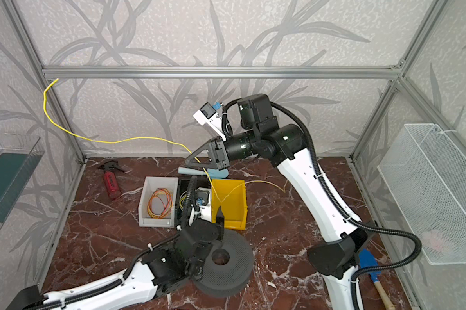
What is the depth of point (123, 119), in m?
1.140
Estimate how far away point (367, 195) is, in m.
1.166
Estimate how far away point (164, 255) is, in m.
0.595
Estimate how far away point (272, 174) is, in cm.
118.0
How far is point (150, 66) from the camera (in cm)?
97.3
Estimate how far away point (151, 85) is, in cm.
102.7
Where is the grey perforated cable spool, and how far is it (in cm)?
(238, 270), 84.7 cm
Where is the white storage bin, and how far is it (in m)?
(158, 202), 1.015 m
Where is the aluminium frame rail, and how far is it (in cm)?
(386, 73), 96.9 cm
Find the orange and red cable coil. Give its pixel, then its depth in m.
(159, 205), 1.013 m
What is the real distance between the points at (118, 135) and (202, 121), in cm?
66.5
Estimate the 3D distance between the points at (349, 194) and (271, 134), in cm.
72.2
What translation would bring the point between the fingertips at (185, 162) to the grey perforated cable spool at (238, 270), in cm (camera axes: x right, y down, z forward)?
14.3, 30.9, 16.6
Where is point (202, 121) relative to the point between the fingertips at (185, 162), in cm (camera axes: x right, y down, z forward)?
3.9, -8.9, -4.0
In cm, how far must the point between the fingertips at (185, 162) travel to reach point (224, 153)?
10.8
